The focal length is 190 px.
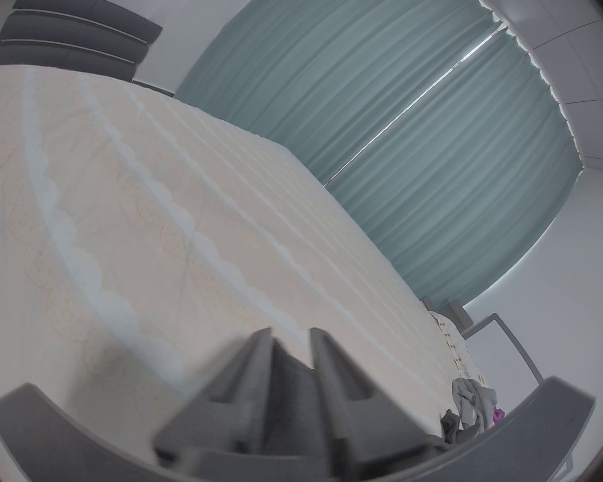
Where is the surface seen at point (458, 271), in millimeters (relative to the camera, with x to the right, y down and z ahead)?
(1400, 276, 1402)

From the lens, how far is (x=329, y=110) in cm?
120.3

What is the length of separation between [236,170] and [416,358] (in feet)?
1.671

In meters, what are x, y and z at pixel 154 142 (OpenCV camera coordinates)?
(-0.158, -0.106, 0.155)

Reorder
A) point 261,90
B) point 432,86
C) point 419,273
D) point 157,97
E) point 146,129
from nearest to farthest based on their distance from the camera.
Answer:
point 146,129
point 157,97
point 432,86
point 261,90
point 419,273

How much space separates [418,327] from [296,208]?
0.568 m

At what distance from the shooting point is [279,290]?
0.168 m

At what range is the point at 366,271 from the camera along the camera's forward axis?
456 millimetres

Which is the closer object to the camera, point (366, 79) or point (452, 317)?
point (366, 79)

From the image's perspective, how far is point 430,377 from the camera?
13.05 inches

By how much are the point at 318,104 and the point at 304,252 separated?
1.398 m

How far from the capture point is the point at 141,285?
79 mm

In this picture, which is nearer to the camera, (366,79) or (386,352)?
(386,352)

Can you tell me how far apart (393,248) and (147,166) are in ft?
5.106

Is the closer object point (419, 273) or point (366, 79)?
point (366, 79)

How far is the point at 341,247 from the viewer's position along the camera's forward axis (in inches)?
16.77

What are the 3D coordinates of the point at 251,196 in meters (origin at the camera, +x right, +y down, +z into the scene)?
(-0.069, -0.061, 0.249)

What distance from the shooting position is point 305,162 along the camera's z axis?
135.8 cm

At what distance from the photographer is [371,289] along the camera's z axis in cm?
39.1

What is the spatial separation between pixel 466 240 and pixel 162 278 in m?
1.882

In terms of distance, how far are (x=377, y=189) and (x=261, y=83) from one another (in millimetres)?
1251

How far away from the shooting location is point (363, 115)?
1163 mm

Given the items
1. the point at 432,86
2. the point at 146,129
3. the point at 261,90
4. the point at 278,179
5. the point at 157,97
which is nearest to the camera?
the point at 146,129
